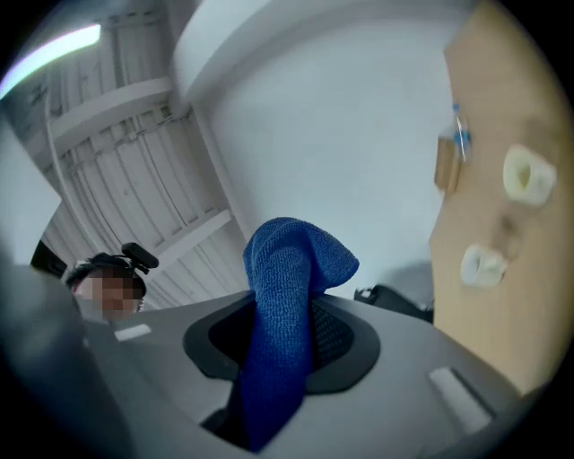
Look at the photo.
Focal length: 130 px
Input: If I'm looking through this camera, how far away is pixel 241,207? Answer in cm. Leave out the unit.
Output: 160.1
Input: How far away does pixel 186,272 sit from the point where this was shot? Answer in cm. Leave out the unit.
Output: 154.9
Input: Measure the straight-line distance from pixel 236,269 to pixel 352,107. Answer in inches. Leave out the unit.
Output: 97.2
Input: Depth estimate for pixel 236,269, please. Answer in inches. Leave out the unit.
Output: 86.8
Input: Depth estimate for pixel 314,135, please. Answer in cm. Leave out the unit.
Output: 71.6
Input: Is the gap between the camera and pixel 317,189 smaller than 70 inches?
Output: Yes.
